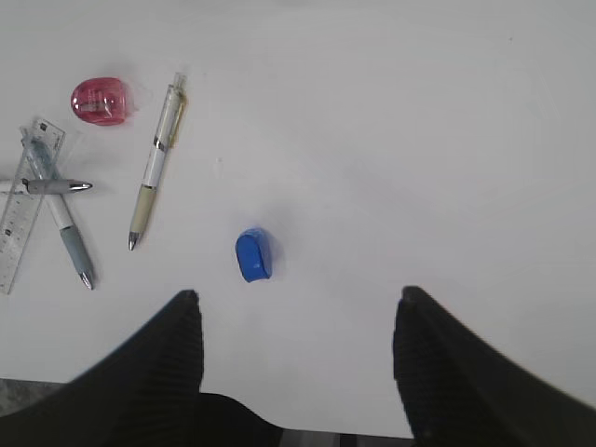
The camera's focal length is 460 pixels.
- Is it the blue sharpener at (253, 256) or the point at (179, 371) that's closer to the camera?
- The point at (179, 371)
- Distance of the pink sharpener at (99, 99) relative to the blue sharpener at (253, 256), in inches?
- 7.0 inches
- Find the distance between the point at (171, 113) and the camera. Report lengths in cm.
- 36.8 centimeters
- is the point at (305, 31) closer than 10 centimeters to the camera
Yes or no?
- No
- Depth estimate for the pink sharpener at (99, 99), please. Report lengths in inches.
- 14.5 inches
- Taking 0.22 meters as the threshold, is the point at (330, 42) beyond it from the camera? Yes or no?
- Yes
